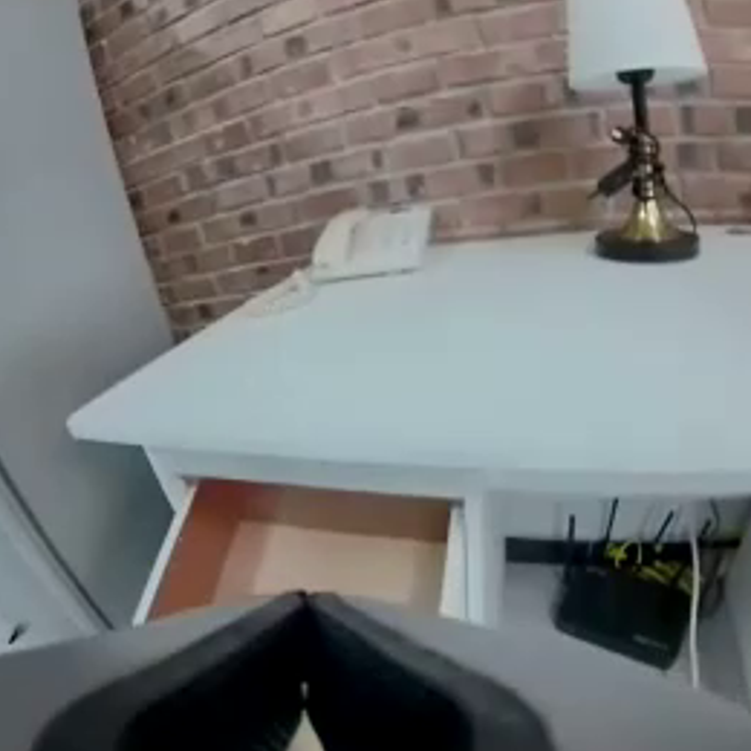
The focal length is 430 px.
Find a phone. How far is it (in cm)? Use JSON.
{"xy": [368, 238], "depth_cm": 65.6}
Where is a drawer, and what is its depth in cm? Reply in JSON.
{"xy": [313, 544], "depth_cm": 47.9}
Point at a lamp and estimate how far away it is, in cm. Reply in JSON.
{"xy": [631, 41], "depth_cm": 31.1}
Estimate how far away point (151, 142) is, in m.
0.852
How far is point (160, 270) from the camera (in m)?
1.004
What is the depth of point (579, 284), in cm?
41.0
